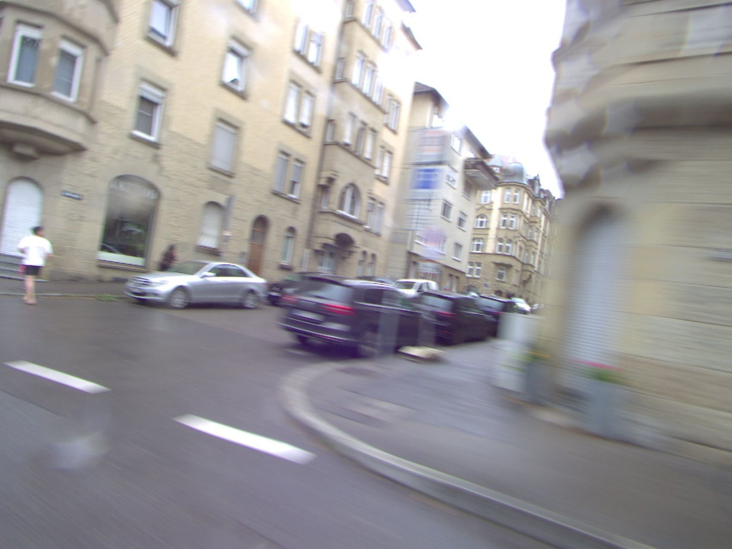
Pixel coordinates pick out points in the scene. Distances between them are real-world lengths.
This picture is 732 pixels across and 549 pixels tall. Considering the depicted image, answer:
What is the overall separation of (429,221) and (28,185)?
13455 millimetres

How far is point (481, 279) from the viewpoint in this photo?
200ft

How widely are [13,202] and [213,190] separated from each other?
6.98 m

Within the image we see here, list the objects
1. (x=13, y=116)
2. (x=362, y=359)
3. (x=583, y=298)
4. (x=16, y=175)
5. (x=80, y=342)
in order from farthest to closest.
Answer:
(x=16, y=175) > (x=13, y=116) > (x=362, y=359) > (x=80, y=342) > (x=583, y=298)

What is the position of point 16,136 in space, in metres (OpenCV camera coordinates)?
(-10.17, -3.87, 12.83)

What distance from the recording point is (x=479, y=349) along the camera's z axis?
12868 millimetres

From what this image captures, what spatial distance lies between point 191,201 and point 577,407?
1597 centimetres

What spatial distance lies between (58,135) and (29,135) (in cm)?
74

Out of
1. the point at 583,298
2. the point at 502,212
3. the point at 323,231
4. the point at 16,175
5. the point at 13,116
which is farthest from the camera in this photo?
the point at 502,212

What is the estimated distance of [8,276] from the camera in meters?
13.3

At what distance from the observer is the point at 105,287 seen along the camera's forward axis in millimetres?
14587

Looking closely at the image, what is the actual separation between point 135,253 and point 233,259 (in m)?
4.01

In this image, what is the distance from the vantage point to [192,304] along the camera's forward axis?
12801 mm

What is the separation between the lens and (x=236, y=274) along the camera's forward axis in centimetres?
1545

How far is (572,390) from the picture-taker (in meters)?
6.51

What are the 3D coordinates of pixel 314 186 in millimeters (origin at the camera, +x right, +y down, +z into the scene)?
(-2782, -4555, 24413)

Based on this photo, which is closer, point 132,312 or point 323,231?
point 132,312

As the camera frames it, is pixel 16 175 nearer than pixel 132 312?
No

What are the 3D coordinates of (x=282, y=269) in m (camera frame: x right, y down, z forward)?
(-4.30, -0.24, 22.85)

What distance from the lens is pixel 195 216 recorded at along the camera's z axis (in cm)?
1817

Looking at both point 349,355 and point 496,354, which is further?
point 496,354

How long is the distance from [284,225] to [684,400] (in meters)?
19.6

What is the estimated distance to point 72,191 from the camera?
46.5 feet
